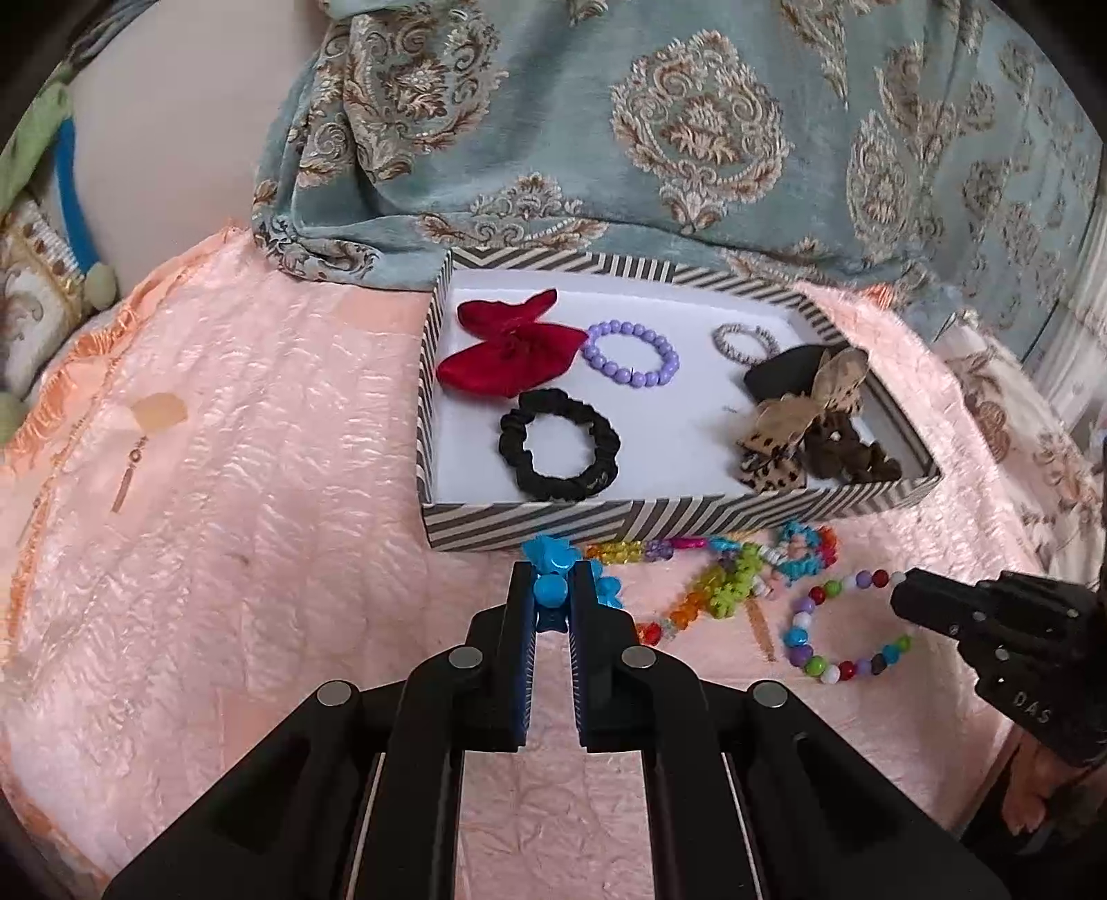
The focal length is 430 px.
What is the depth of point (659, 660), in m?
0.075
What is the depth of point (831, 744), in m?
0.048
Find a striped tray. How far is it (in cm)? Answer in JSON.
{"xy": [455, 526], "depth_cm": 15.5}
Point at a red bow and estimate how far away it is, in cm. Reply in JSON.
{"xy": [520, 354], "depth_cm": 22.7}
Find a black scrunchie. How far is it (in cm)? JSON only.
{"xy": [551, 401], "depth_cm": 22.2}
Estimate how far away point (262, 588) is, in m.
0.139
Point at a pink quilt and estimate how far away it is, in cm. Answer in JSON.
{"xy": [213, 545], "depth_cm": 13.6}
